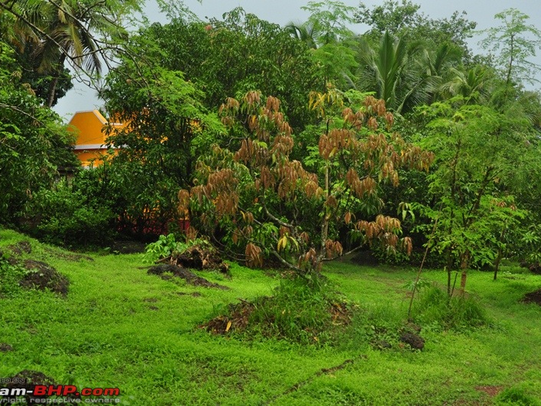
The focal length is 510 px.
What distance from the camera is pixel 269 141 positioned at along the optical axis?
259 inches

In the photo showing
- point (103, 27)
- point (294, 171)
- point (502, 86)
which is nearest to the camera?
point (294, 171)

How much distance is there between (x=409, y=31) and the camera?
91.1ft

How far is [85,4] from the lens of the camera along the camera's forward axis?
7889 mm

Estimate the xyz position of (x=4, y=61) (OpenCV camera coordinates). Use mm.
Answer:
(-5097, -2715, 9999)

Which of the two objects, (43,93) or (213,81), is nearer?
(213,81)

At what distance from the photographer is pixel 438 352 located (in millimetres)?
6086

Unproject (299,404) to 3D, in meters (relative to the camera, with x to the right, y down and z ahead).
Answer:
(0.25, 1.69, 4.30)

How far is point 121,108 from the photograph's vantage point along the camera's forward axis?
44.3 ft

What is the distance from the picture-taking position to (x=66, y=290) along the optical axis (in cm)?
721

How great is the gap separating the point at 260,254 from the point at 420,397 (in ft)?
8.46

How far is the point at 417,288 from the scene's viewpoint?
315 inches

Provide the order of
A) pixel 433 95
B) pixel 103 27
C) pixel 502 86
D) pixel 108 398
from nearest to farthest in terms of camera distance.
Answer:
pixel 108 398
pixel 103 27
pixel 502 86
pixel 433 95

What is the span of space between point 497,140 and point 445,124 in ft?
2.68

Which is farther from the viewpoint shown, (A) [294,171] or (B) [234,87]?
(B) [234,87]

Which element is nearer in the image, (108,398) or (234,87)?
(108,398)

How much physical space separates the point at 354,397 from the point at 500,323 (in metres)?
4.20

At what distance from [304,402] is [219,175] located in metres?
2.69

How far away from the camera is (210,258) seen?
10969 millimetres

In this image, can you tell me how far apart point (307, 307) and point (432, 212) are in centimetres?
359

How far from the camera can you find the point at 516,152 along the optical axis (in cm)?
811

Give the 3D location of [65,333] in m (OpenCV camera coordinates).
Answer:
(-2.19, 1.40, 5.55)

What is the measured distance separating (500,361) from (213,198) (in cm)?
387
